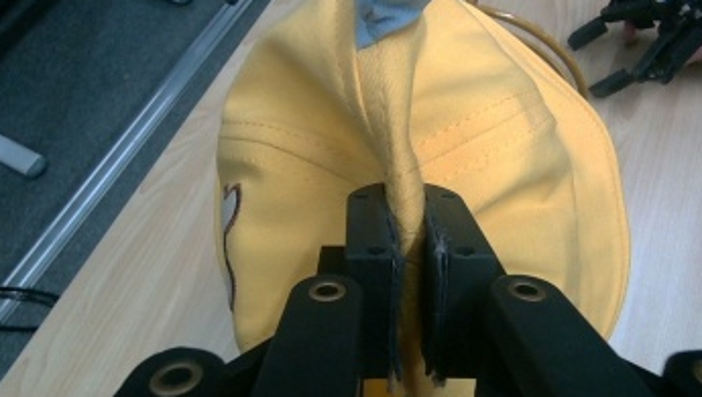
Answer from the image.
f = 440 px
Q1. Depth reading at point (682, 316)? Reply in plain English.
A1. The depth of point (682, 316) is 383 mm.

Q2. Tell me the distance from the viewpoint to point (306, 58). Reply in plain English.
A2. The distance between the camera and point (306, 58) comes out to 119 mm.

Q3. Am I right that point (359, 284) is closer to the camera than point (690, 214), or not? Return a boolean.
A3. True

